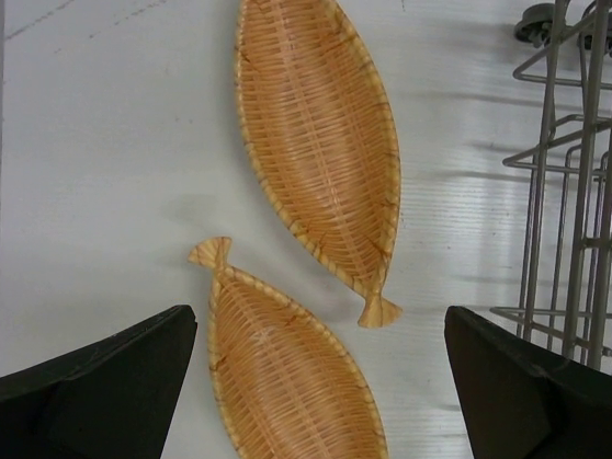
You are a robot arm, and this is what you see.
Seen from the wrist camera, if a straight sideways move brings the gripper against the rack wheel near (532, 30), which side of the rack wheel near (532, 30), right or left, stays untouched?
(A) right (B) left

(A) right

To slide the rack wheel near (532, 30) toward the centre of the photo, which side of it should you push on, left or right?
(A) left (B) right

(B) right

